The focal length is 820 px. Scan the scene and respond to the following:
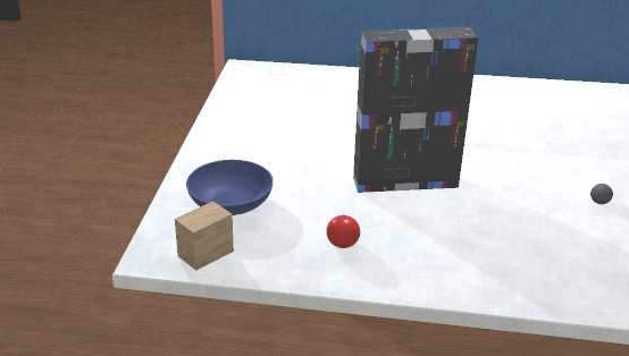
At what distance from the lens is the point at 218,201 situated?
5.176 ft

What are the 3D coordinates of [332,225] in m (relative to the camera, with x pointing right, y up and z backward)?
(0.030, -0.083, -1.443)

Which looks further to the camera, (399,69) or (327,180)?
(327,180)

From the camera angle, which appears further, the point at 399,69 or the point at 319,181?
the point at 319,181

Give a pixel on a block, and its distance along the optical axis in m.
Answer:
[204,235], 1.380 m

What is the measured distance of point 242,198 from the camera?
1.586 m

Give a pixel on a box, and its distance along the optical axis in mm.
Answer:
(412, 108), 1535 mm

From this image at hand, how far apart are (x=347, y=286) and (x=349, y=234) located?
3.97 inches

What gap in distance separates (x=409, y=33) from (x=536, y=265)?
46.5 centimetres

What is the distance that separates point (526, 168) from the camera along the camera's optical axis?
1712 mm

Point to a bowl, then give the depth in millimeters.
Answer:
(231, 185), 1619 millimeters

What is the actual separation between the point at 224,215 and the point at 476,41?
0.543m

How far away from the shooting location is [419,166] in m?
1.605

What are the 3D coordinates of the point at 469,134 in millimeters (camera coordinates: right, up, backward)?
(340, 96, -1832)

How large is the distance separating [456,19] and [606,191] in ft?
2.106

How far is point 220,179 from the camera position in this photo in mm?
1620

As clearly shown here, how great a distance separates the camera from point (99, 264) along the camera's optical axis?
2.449 m

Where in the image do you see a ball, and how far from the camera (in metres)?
(601, 193), 1.579 metres

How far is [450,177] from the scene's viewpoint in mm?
1627

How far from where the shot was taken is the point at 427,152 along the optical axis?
5.218 feet
